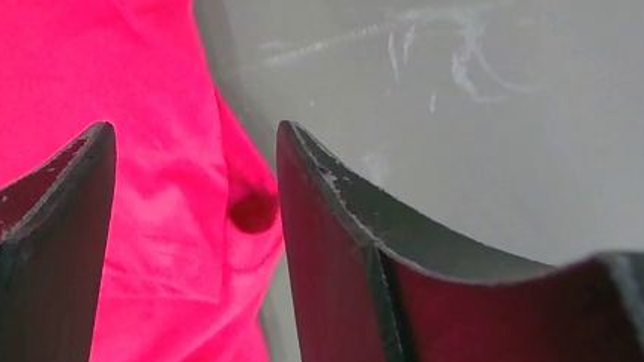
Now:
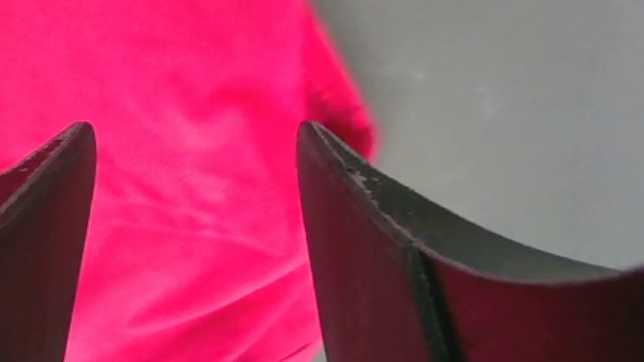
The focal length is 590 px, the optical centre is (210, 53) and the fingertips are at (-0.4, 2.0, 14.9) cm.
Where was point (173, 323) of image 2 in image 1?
out of view
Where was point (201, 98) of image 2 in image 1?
[149, 179]
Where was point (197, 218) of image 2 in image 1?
[152, 282]
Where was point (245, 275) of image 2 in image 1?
[193, 330]
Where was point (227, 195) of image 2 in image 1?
[174, 258]
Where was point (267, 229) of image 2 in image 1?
[208, 284]
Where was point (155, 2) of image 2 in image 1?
[108, 105]
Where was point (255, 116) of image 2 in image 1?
[191, 190]
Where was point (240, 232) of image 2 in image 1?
[187, 289]
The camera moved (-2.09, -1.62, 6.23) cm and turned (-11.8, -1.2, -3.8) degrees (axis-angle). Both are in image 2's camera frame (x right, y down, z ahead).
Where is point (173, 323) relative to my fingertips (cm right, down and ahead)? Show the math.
In image 1: out of view, so can't triangulate
Estimated depth ≈ 23.8 cm
Right of the camera = (x - centre x) × depth / focal length = (173 - 210) × 23.8 / 590 = -1.5 cm
Down from the camera = (y - centre y) × depth / focal length = (323 - 53) × 23.8 / 590 = 10.9 cm
Offset = (right, down, depth) - fingertips = (-1.5, 10.9, 23.8) - (-0.4, 2.0, 14.9) = (-1.1, 8.9, 8.9) cm
Between the fingers? no
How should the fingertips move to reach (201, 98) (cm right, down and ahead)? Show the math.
In image 1: (149, 179)
Lens distortion: small
Without the rotation = (149, 179) rotated by (11.8, 1.2, 3.8) degrees = (159, 52)
Disparity in y = 52 - 98 = -46 px
Pixels from centre = 52 - 53 = -1 px
Depth = (focal length × move down - pixels from centre × move ahead) / disparity = (590 × (-1.62) - (-1) × 6.23) / (-46) = (-955.8 - (-6.23)) / (-46) = -949.57 / (-46) = 20.6 cm
Right of the camera = (x - centre x) × depth / focal length = (201 - 210) × 20.6 / 590 = -0.3 cm
Down from the camera = (y - centre y) × depth / focal length = (98 - 53) × 20.6 / 590 = 1.6 cm
Offset = (right, down, depth) - fingertips = (-0.3, 1.6, 20.6) - (-0.4, 2.0, 14.9) = (0.1, -0.4, 5.7) cm
Between the fingers? no
